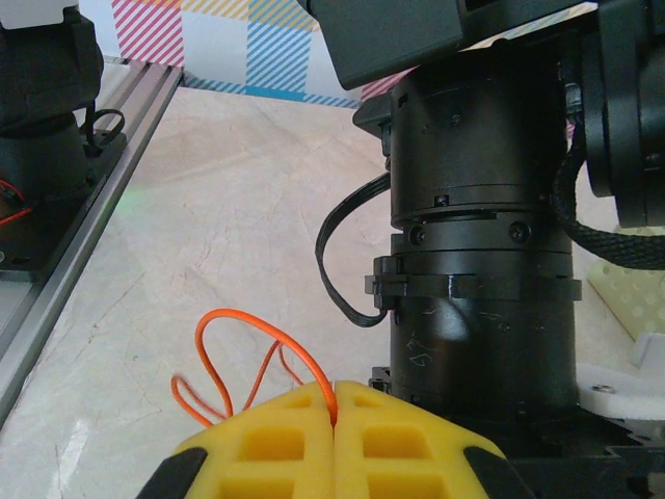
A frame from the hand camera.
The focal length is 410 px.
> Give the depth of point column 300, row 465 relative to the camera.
0.060 m
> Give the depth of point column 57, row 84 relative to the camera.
0.263 m
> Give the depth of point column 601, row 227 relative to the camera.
0.447 m
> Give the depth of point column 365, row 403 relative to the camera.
0.081 m
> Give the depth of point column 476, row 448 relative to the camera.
0.063 m
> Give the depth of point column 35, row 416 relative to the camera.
0.214 m
